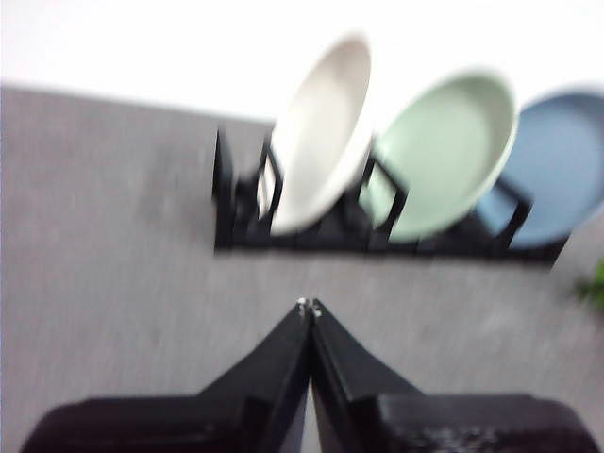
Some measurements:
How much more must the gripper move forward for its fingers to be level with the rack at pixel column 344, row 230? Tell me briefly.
About 34.3 cm, forward only.
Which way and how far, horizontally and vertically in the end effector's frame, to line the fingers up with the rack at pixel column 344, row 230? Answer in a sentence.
Shift 4.1 cm right and 10.4 cm down.
